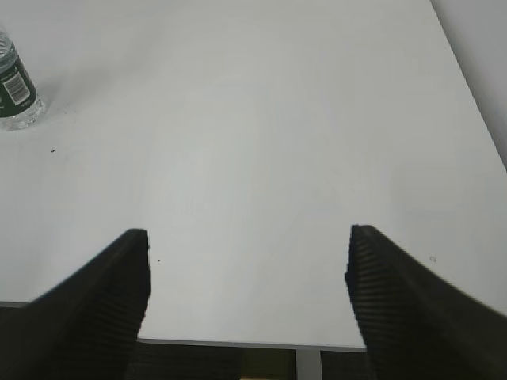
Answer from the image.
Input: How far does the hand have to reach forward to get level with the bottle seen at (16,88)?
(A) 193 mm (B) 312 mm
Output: (B)
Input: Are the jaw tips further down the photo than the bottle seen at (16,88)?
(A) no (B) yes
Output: (B)
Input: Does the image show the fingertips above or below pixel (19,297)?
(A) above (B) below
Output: (A)
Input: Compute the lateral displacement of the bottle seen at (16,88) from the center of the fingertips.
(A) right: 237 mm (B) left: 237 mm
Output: (B)
